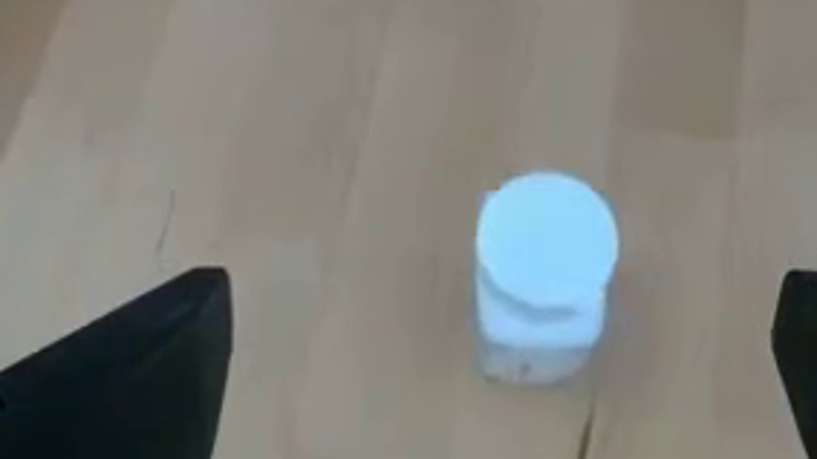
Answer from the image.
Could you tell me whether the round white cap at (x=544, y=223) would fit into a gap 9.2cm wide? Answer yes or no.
yes
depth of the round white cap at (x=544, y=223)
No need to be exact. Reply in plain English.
Relative to the camera, the round white cap at (x=544, y=223) sits at a depth of 26cm.
